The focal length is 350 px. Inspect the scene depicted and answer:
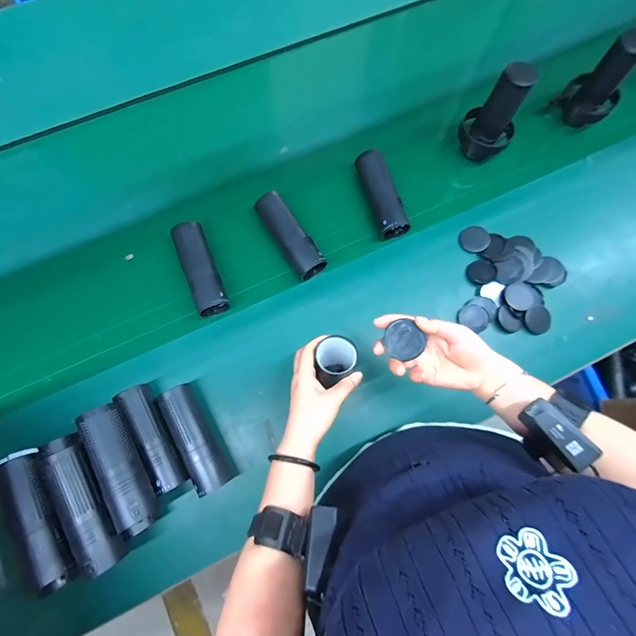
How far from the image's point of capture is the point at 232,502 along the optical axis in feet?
1.85

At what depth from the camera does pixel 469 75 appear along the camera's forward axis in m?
1.26

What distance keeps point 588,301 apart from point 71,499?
0.88 metres

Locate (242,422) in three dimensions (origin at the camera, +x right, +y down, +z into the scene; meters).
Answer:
(-0.125, 0.172, 0.581)

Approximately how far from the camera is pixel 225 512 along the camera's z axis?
0.56 meters

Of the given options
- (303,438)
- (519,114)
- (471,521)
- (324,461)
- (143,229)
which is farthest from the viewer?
(519,114)

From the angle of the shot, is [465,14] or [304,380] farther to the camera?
[465,14]

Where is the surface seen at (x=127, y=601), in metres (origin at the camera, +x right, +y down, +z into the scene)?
(-0.276, 0.410, 0.512)

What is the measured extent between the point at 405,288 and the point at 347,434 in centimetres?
28.2

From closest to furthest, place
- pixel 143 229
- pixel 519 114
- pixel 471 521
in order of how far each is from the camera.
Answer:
pixel 471 521, pixel 143 229, pixel 519 114

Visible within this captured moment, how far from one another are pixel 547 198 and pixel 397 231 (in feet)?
0.94

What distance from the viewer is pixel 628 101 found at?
799 mm

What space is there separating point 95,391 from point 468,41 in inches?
58.98

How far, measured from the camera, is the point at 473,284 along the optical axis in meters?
0.64

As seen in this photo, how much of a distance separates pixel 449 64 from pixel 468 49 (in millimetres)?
102

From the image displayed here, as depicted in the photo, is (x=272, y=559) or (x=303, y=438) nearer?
(x=272, y=559)

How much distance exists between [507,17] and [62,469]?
1554 mm

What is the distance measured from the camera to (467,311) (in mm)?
622

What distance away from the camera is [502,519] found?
8.20 inches

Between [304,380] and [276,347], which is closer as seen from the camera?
[304,380]

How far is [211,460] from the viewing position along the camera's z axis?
526 mm

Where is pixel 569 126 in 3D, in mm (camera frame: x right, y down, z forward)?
(523, -398, 734)

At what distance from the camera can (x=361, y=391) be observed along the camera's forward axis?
0.61 m
